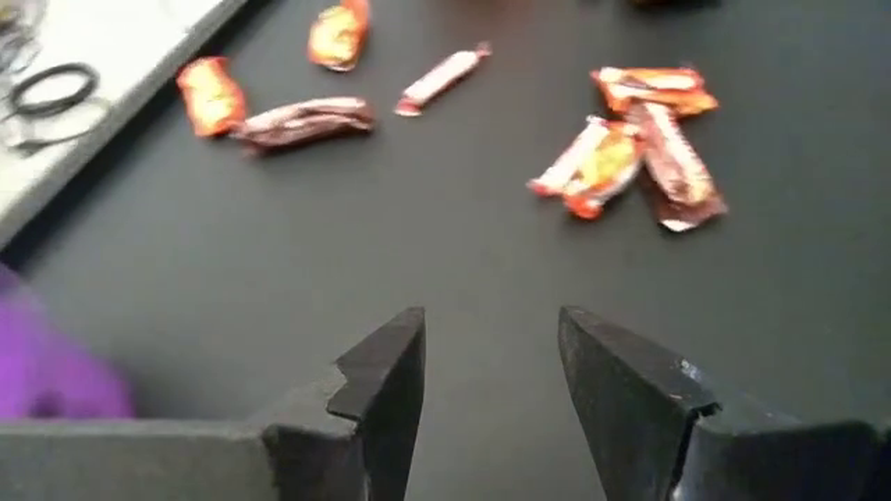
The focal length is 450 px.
Operator: Numbering them 1 and 2 from the right in this photo, which gets number 1, the orange-red packet seen at (x=666, y=85) or the orange packet seen at (x=209, y=88)?
Robot: the orange-red packet
Operator: If the orange packet seen at (x=209, y=88) were slid straight toward the orange-red packet seen at (x=666, y=85), would it move left or right across the image?
Robot: right
